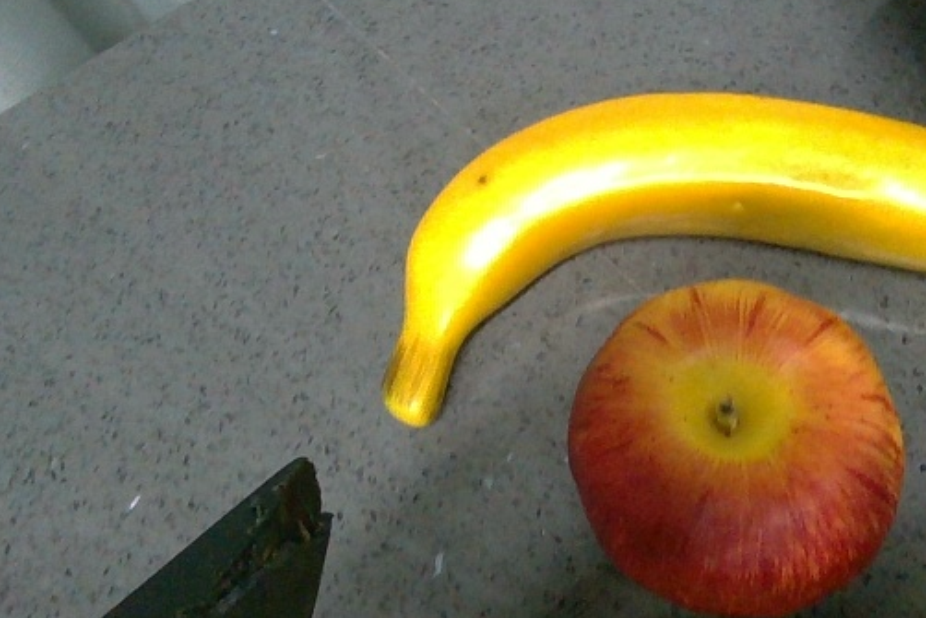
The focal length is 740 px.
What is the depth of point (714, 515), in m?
0.13
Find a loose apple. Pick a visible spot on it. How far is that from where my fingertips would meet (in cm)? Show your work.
Where the fingertips would meet: at (610, 467), depth: about 10.2 cm
Loose apple: at (735, 449), depth: about 13.8 cm
Ahead = object depth - fingertip depth = 13.8 - 10.2 = 3.6 cm
Right of the fingertips: about 2.7 cm
Down from the fingertips: about 0.4 cm
Total distance = sqrt(ahead^2 + right^2 + down^2) = sqrt(3.6^2 + 2.7^2 + 0.4^2) = 4.5 cm
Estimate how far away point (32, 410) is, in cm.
23.6
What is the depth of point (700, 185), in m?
0.20
